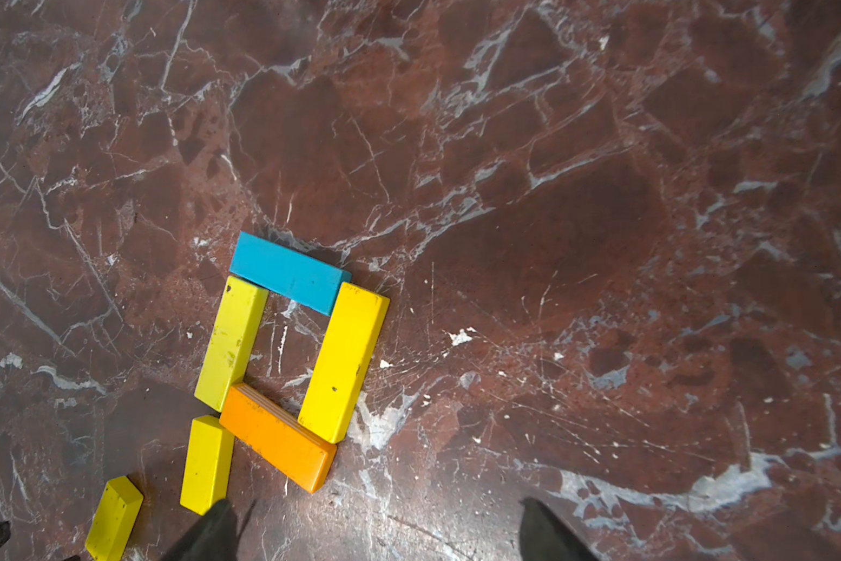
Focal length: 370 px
- Which one is less far from the gripper tips: the blue block at x=295, y=275 or the side yellow block at x=122, y=497?
- The blue block.
- Can you confirm the orange block at x=255, y=420 lies to the right of the end effector?
- No.
- Quick check: fingertips to the orange block at x=255, y=420, along the approach axis, how far?
- 129 mm.
